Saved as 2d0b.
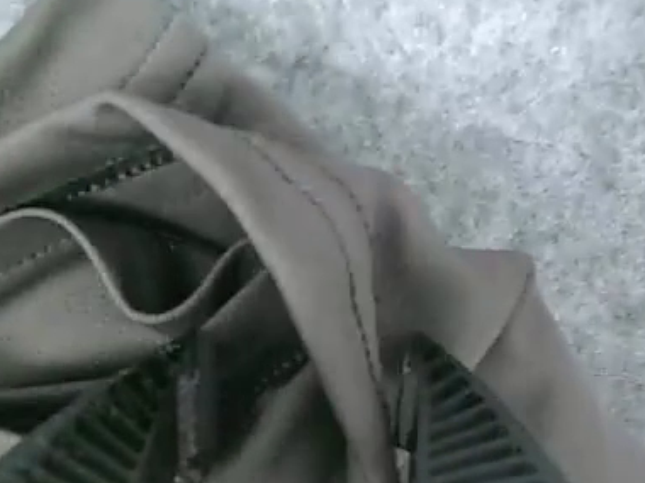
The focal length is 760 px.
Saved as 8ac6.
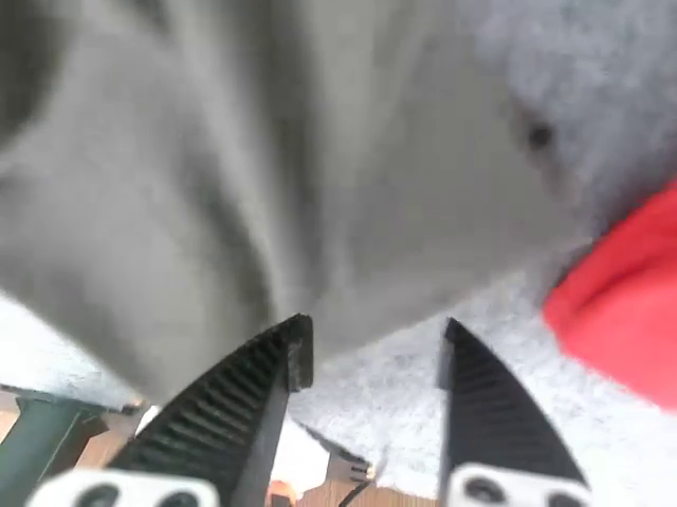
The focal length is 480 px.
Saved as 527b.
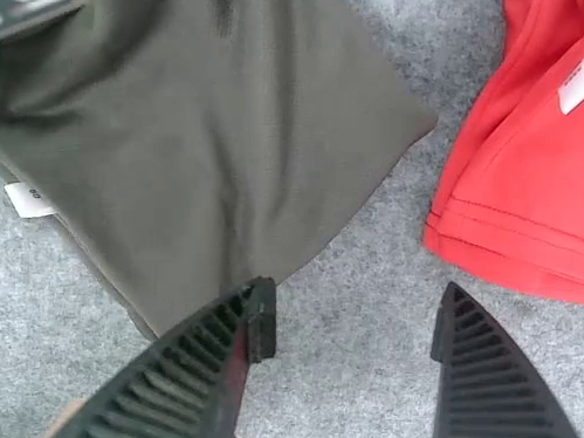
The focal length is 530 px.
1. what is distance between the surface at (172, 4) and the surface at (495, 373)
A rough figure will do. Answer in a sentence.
The distance from the surface at (172, 4) to the surface at (495, 373) is 7 inches.
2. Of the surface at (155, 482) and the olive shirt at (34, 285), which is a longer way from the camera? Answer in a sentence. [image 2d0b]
Comparing how far the surface at (155, 482) and the olive shirt at (34, 285) are from the camera, the farther is the olive shirt at (34, 285).
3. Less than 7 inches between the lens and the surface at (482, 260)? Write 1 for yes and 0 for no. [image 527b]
0
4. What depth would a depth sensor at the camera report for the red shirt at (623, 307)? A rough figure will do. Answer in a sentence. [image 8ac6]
In camera coordinates, the red shirt at (623, 307) has a depth of 5 inches.
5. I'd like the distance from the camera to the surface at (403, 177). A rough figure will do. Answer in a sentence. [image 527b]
Judging by eye, the surface at (403, 177) is 10 inches from the camera.
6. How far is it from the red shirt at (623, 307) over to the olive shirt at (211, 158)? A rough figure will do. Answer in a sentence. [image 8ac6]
Measured in 3D, the distance from the red shirt at (623, 307) to the olive shirt at (211, 158) is 5 inches.
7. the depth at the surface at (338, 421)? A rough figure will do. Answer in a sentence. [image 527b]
The range from the camera to the surface at (338, 421) is 11 inches.
